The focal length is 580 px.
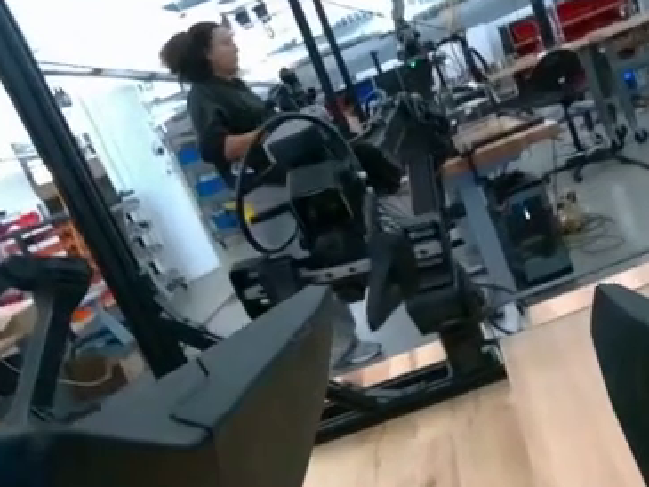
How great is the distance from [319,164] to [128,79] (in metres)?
5.114

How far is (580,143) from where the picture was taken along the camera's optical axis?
4.336 metres

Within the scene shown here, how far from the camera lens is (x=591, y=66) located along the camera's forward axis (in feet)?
13.675

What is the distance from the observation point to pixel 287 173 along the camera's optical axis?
1.671ft

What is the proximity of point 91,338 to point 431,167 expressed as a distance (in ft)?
9.772

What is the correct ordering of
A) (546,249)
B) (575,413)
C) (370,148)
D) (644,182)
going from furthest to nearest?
(644,182)
(546,249)
(370,148)
(575,413)

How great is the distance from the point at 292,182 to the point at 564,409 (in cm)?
27.4

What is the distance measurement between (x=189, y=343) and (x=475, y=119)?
2127 mm

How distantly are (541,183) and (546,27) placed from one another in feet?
9.345

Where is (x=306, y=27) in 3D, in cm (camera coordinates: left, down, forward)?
(6.2, -82.1, 218.0)

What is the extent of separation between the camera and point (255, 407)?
0.230 feet

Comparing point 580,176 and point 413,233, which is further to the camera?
point 580,176

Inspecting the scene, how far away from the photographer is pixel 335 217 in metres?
0.488

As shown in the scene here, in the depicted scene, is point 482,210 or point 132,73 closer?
point 482,210

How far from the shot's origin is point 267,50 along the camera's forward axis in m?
5.098

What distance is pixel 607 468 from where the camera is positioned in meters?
0.295

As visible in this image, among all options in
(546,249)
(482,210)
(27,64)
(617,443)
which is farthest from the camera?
(546,249)

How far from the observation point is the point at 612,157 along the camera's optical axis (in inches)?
160.17

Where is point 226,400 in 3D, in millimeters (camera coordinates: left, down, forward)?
(10, 17, 67)

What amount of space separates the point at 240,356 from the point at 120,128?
5.402 m

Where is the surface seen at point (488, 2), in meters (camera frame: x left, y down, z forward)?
(-1.449, -2.142, 4.856)

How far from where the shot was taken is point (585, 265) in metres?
2.583

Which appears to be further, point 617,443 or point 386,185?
point 386,185
